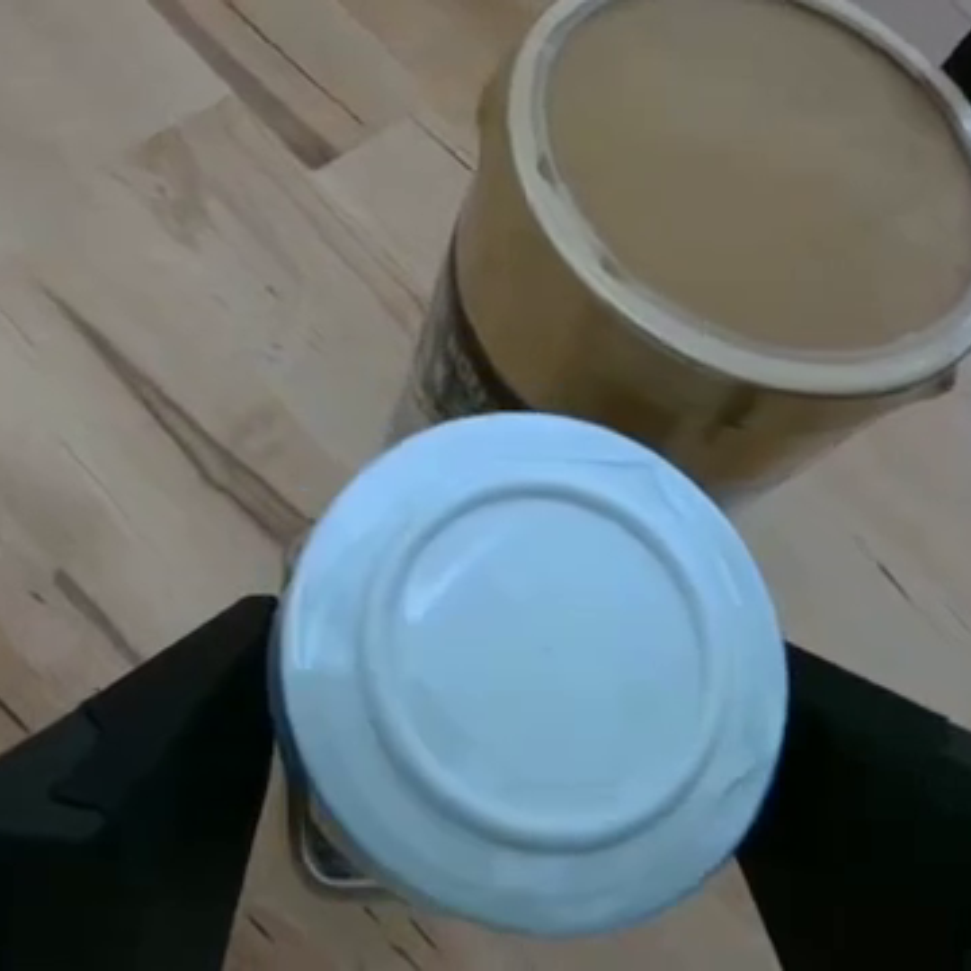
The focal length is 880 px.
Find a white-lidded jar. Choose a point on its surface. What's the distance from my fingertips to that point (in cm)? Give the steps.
Where the fingertips would meet: pixel (490, 642), depth ≈ 10.9 cm
White-lidded jar: pixel (530, 670), depth ≈ 7.2 cm
Ahead = object depth − fingertip depth = 7.2 − 10.9 = -3.7 cm
Right of the fingertips ≈ 0.0 cm
Down from the fingertips ≈ -0.4 cm
Total distance = √(ahead² + right² + down²) = √((-3.7)² + 0.0² + (-0.4)²) = 3.7 cm
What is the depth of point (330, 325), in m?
0.205
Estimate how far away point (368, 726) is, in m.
0.071
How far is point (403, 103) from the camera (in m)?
0.232
